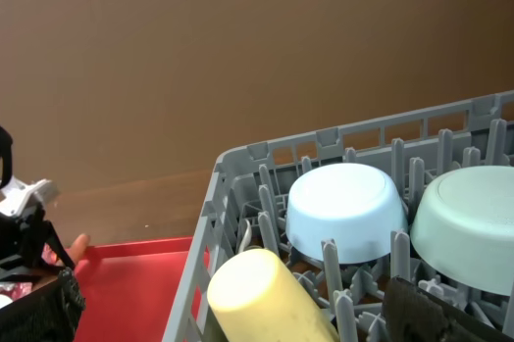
Tell me which way, left or right, the TCP should go for the cup at pixel (265, 299). Answer in a sentence.
=> With respect to the fingers, the cup at pixel (265, 299) is located on the right.
How far is the cup at pixel (265, 299) in front of your fingers, counting only the direction they point? Answer in centimetres. Round it. Answer in a sentence.
=> Moving straight along its axis, the tool tip reaches the level of the cup at pixel (265, 299) after 8 cm.
